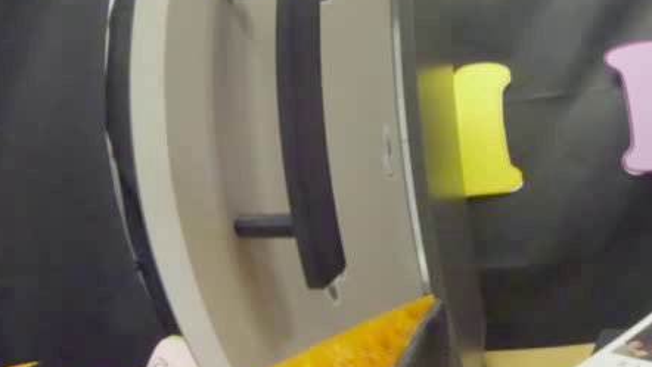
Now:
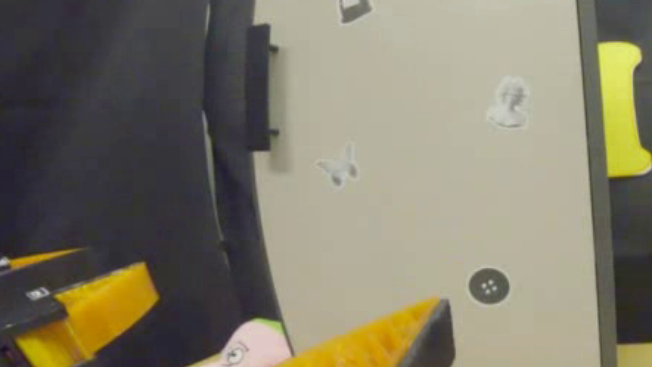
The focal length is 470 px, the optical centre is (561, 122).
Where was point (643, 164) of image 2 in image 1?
[514, 181]
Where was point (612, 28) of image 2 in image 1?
[482, 49]
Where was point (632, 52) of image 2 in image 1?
[501, 72]
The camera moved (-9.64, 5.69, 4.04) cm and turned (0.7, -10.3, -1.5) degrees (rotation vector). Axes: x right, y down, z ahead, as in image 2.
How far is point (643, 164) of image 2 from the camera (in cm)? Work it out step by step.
In image 1: (514, 181)
Lens distortion: too large to triangulate
Depth ≈ 93.7 cm
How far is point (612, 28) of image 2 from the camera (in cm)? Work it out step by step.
In image 1: (482, 49)
Lens distortion: too large to triangulate
Depth ≈ 97.8 cm
